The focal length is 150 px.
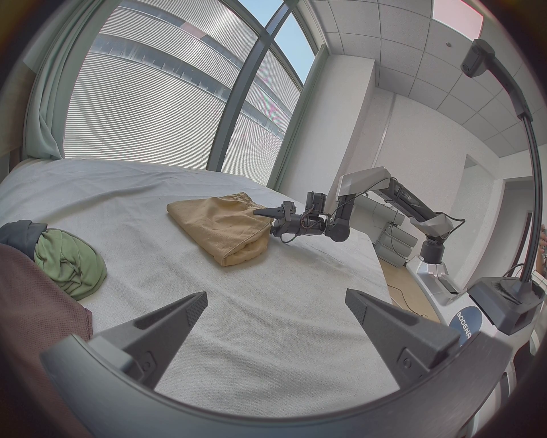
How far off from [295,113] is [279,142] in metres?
0.487

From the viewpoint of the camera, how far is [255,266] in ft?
1.005

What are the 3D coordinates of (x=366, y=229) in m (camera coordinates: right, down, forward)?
(1.712, 0.184, 2.435)

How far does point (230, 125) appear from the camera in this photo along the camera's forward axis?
123.2cm

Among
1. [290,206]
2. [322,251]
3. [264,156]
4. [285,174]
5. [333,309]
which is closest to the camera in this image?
[333,309]

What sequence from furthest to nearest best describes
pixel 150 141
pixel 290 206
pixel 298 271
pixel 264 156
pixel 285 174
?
pixel 285 174 → pixel 264 156 → pixel 150 141 → pixel 290 206 → pixel 298 271

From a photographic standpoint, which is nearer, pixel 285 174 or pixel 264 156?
pixel 264 156

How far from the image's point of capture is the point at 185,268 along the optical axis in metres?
0.220

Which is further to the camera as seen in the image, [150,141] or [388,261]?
[388,261]

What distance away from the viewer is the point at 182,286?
0.621ft

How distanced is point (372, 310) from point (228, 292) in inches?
8.27

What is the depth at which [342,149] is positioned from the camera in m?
1.823

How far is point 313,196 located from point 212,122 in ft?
4.361

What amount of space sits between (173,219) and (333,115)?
2353mm

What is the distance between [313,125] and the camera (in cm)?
190.2

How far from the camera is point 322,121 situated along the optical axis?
1847 mm

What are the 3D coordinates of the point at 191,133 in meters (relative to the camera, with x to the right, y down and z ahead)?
(-0.706, -0.732, 1.063)

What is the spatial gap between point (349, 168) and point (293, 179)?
1150 mm

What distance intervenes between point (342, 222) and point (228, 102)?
5.033ft

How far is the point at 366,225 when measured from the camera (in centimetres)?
243.8

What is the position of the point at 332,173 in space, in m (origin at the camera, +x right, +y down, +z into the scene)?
(0.826, -0.636, 1.932)

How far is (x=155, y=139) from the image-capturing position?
830mm

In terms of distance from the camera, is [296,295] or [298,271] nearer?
[296,295]
